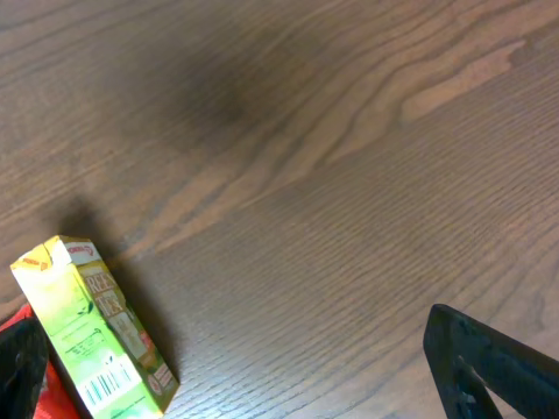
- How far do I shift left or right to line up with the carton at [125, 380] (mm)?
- Left: 62 millimetres.
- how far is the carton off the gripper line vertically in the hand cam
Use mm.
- Down: 118 millimetres.
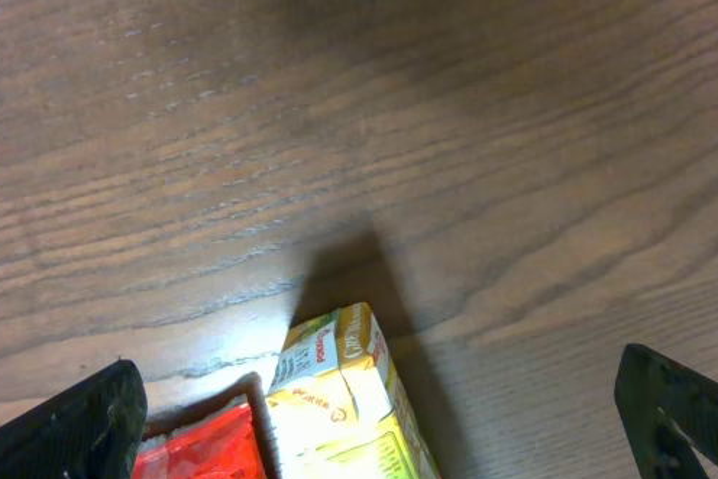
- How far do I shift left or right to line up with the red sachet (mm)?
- Left: 66 millimetres.
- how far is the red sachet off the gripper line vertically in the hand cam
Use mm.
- Down: 93 millimetres.
